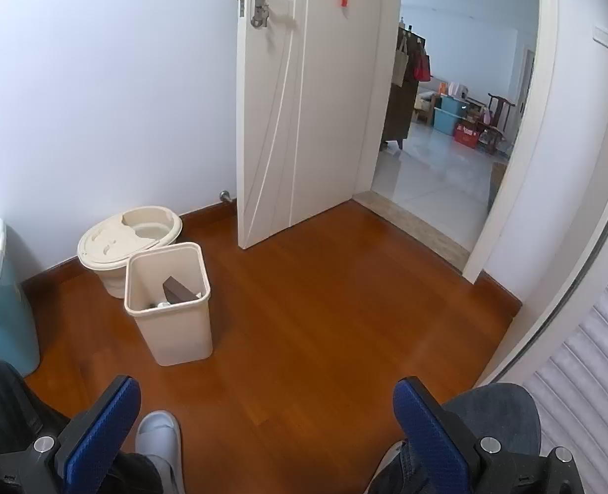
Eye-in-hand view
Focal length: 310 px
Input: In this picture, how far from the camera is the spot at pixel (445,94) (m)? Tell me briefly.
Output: The depth is 4.95 meters.
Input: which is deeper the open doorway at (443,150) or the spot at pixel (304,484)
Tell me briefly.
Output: The open doorway at (443,150), I'd say.
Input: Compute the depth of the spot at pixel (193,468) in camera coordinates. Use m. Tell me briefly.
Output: Roughly 0.56 meters from the viewpoint.
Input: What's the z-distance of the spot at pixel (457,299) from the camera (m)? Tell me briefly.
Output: Around 1.24 meters.
